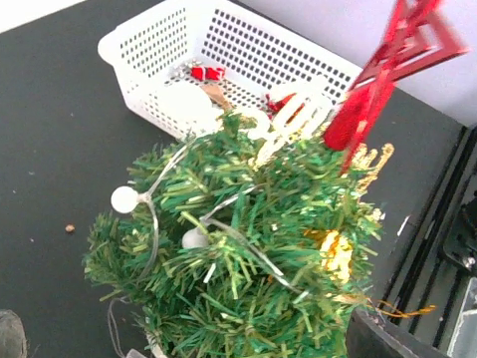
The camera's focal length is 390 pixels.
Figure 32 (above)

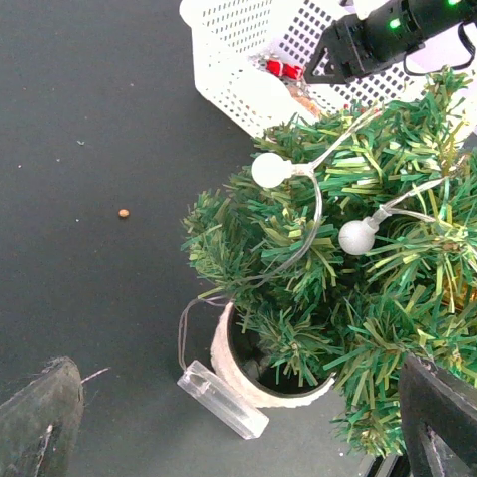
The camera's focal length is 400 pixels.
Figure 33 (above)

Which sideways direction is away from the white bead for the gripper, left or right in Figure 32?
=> right
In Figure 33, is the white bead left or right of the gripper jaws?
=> right
